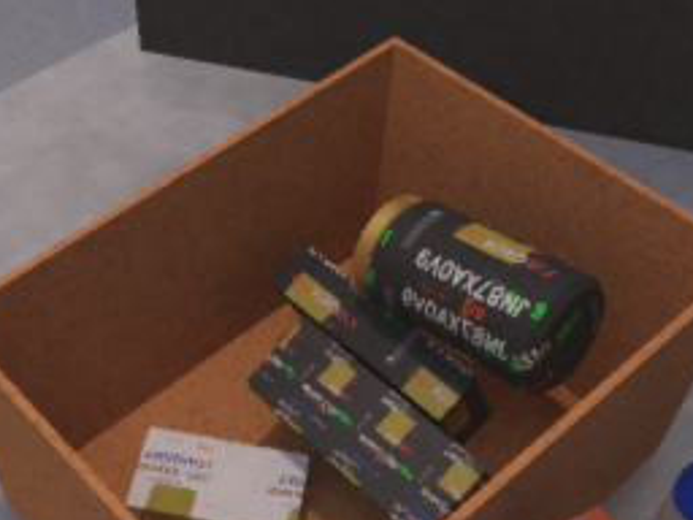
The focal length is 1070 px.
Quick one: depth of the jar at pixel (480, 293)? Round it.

around 71 cm

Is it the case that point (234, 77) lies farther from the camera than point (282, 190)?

yes

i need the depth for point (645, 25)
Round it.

around 89 cm

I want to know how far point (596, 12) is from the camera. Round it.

around 89 cm

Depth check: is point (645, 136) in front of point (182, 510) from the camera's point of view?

no

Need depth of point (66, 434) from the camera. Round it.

around 79 cm

